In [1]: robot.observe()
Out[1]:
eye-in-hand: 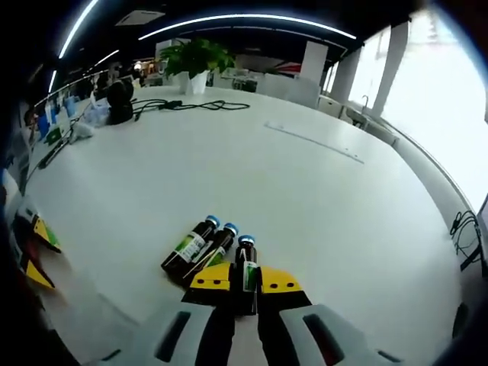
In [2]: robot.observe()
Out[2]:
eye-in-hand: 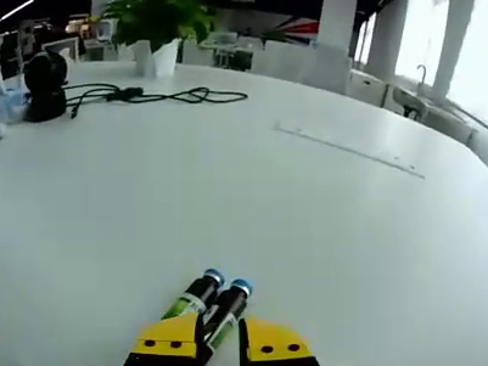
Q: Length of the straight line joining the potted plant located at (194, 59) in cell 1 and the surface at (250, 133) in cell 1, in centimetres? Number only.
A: 53.1
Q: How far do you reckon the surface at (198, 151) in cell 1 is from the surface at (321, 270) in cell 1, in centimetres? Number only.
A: 25.1
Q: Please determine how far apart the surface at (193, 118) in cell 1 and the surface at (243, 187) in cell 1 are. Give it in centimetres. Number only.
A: 29.8
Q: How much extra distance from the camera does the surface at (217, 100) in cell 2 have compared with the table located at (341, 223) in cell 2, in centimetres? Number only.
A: 30.8
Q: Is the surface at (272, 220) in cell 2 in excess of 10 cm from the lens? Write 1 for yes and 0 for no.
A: 1
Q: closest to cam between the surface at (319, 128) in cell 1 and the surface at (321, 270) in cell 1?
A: surface at (321, 270) in cell 1
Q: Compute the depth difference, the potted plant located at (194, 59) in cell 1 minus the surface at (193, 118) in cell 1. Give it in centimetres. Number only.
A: 12.4
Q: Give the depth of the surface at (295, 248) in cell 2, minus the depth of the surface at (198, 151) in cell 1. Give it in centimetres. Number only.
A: -5.3
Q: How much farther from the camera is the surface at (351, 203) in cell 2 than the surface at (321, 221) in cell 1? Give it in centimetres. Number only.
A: 9.4
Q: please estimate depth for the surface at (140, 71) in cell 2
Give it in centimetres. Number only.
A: 76.6
